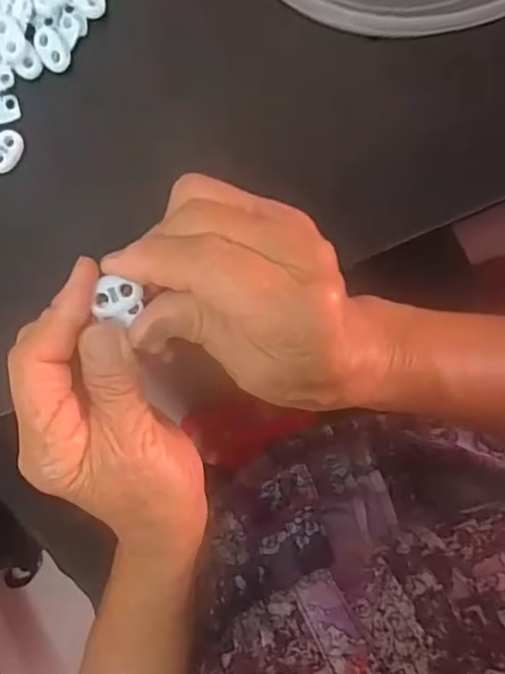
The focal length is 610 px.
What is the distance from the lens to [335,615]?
0.899 feet

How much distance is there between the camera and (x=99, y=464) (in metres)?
0.230

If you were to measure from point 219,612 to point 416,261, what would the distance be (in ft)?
1.092

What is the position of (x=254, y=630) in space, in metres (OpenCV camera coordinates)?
(0.001, 0.150, 0.292)

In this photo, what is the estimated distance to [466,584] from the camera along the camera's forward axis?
255 millimetres

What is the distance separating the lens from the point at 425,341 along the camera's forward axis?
0.935 feet

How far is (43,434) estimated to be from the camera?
22.3cm

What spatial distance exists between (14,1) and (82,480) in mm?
255

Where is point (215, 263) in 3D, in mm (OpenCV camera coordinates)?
(-13, -24, 215)

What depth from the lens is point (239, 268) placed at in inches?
8.50

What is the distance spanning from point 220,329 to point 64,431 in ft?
0.237

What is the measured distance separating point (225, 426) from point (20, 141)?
0.451m

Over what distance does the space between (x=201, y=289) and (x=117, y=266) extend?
0.038 meters

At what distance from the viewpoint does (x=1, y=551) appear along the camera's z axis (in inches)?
40.48

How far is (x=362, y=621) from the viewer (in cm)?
26.9

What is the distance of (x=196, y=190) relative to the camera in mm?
240

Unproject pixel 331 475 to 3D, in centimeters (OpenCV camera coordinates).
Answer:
(5.1, 9.1, 38.8)
